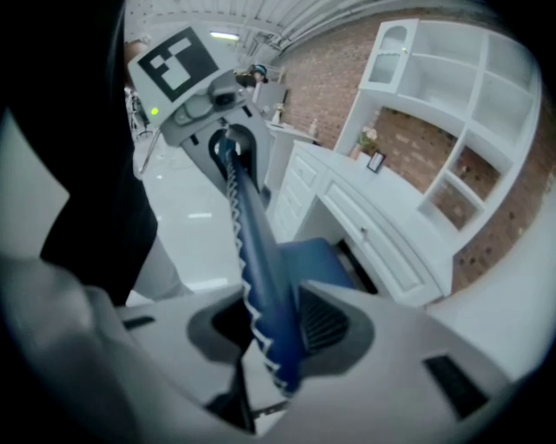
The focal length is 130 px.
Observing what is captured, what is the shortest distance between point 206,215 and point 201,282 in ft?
2.030

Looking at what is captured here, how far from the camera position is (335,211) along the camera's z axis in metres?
0.538

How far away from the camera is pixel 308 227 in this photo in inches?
33.31

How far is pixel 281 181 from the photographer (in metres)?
1.678

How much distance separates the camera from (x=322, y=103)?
1.309 meters

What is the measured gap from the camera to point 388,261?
1.101 feet

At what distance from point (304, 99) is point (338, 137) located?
1094 millimetres

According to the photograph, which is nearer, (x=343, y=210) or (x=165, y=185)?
(x=343, y=210)

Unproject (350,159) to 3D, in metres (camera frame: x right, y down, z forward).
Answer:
(0.521, -0.452, 0.896)

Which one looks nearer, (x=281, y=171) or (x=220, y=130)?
(x=220, y=130)

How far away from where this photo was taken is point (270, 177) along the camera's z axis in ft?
5.196

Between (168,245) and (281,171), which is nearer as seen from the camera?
(168,245)

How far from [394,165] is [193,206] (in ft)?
5.887

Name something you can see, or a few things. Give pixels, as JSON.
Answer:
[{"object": "red brick wall", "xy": [323, 77]}]

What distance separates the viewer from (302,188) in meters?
0.762

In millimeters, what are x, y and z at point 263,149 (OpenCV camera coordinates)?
(-25, -85, 149)

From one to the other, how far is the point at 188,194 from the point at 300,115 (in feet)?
6.525

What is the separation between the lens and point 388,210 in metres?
0.369
